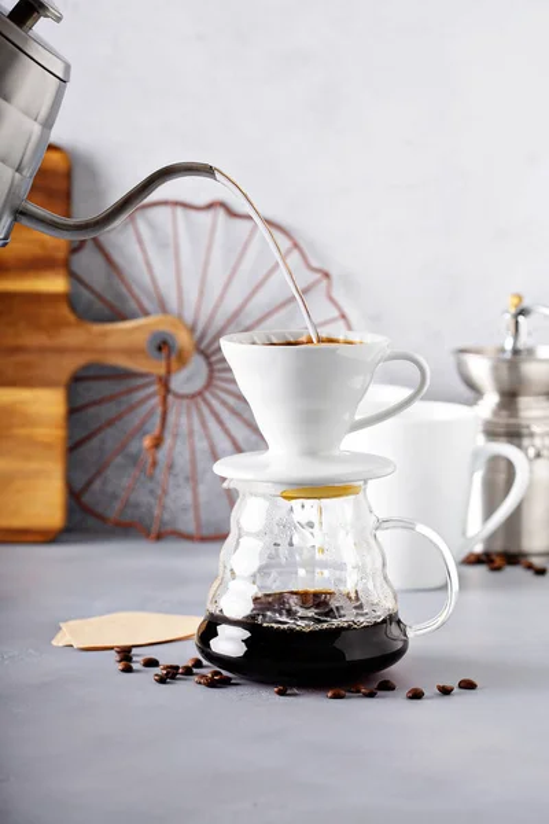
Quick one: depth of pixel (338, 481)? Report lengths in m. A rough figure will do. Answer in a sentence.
Pixel (338, 481) sits about 1.1 m away.
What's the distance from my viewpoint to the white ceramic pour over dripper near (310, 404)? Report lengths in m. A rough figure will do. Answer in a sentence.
I'd estimate 1.1 m.
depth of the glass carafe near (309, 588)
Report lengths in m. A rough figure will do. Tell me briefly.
1.2 m from the camera.
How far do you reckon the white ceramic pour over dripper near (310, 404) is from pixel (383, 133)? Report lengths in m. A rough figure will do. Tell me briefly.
approx 0.5 m
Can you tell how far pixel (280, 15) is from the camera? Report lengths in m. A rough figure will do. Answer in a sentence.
The camera is 1.5 m from pixel (280, 15).
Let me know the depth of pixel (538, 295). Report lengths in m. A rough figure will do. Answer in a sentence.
The camera is 1.5 m from pixel (538, 295).
